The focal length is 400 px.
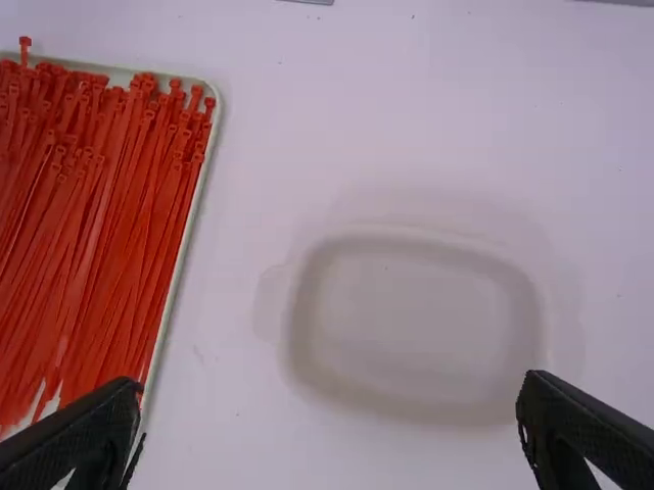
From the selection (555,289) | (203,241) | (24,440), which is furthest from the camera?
(203,241)

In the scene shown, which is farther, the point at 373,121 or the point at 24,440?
the point at 373,121

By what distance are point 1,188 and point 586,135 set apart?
1.755ft

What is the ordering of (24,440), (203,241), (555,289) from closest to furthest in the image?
(24,440) < (555,289) < (203,241)

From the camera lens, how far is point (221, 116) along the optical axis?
0.38 m

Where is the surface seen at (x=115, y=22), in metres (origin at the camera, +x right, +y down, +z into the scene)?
(-0.218, -0.233, 0.406)

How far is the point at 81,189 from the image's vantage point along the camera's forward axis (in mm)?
366

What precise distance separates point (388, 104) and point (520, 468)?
32.0 centimetres

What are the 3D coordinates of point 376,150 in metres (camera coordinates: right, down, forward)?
(0.043, -0.089, 0.358)

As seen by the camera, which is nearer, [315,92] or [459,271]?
[459,271]

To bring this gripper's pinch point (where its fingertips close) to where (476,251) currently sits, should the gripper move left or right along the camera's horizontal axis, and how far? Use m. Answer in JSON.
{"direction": "right", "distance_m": 0.112}

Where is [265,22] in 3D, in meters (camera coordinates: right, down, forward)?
(-0.062, -0.223, 0.391)

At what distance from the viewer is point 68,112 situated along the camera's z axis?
0.39m

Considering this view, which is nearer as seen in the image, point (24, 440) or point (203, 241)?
point (24, 440)

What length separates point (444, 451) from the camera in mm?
312

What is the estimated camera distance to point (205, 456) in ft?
1.08

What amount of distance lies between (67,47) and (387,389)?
0.46 m

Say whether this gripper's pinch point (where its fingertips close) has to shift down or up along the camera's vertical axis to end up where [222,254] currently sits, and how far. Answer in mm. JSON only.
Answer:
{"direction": "up", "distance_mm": 30}

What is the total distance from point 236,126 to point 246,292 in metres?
0.16

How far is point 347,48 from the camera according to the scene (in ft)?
1.24

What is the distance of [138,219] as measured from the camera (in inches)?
14.21

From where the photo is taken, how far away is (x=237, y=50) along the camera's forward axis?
1.274ft

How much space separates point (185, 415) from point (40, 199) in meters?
0.24

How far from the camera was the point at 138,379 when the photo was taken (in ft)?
1.12

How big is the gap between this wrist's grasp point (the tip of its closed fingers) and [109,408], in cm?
4.8

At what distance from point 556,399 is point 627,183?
33.6 cm

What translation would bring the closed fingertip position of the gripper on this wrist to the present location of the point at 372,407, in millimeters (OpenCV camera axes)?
(35, 93, 228)
